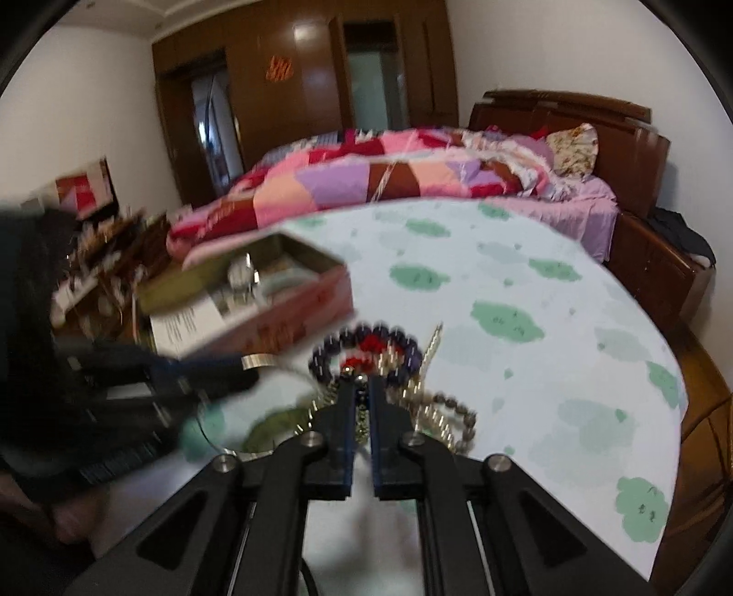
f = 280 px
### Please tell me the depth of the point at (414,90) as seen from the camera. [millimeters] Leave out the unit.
2423

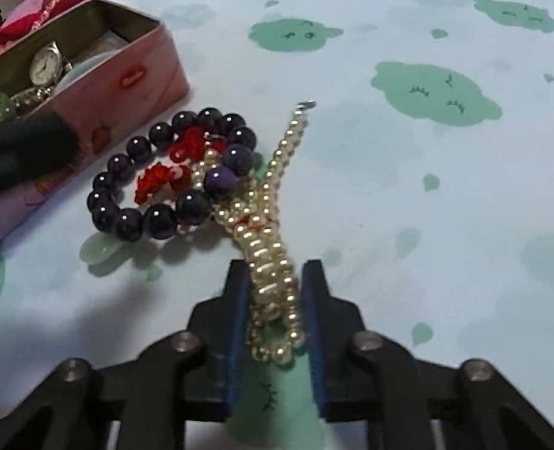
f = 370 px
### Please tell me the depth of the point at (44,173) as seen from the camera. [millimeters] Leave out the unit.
95

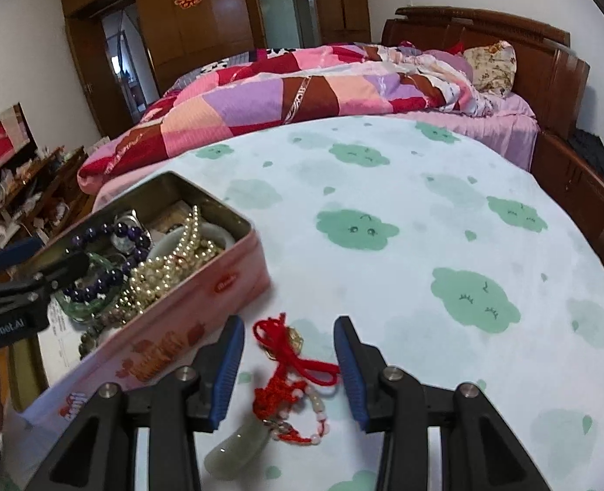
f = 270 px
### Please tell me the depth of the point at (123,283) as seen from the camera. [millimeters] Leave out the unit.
169

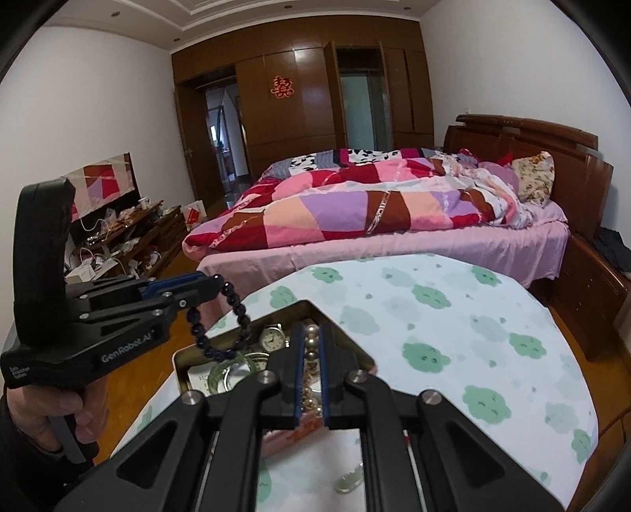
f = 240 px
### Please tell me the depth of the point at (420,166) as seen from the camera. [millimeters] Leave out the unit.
1171

